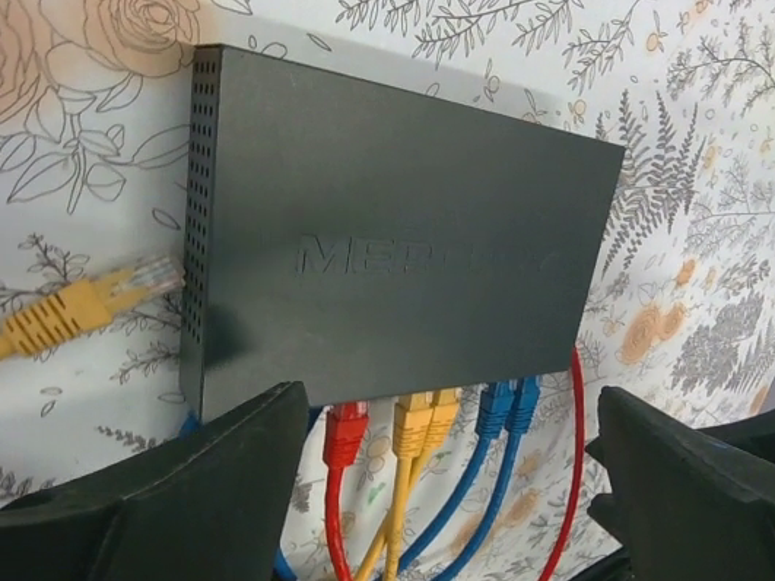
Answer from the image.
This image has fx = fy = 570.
- the red plug at pixel [348, 418] depth (from camera): 20.5 centimetres
- lens-to-yellow plug at pixel [85, 305] distance: 14.7 centimetres
- lateral gap from the jaws to the yellow plug at pixel [85, 305]: Left 9.5 centimetres
- lateral correction for the red plug at pixel [348, 418]: Left
